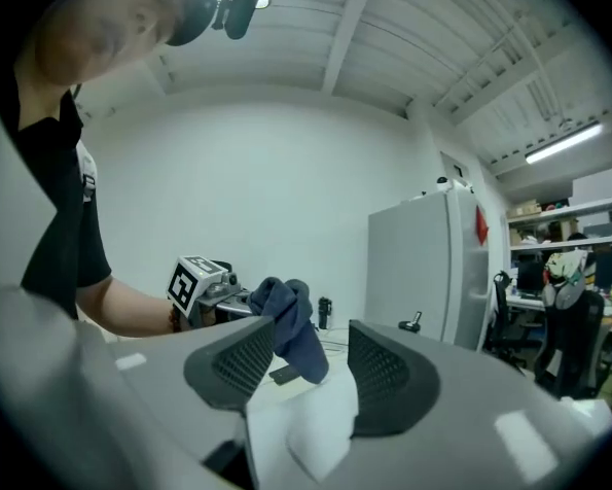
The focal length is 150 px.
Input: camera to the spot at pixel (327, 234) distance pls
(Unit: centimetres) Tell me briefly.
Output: About 99.9 centimetres from the camera.
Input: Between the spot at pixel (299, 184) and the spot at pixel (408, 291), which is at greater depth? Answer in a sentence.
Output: The more distant is the spot at pixel (299, 184).
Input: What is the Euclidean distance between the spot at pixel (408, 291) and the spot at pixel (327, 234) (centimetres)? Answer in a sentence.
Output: That's roughly 58.5 centimetres.
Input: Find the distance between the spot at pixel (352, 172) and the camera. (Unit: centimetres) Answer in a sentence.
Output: The spot at pixel (352, 172) sits about 105.5 centimetres away.
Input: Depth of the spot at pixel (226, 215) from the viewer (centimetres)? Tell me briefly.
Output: 93.5 centimetres or so.
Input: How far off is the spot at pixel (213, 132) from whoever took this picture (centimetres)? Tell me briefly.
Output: Approximately 95.6 centimetres.
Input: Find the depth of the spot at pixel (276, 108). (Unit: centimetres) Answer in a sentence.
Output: The camera is 102.7 centimetres from the spot at pixel (276, 108).
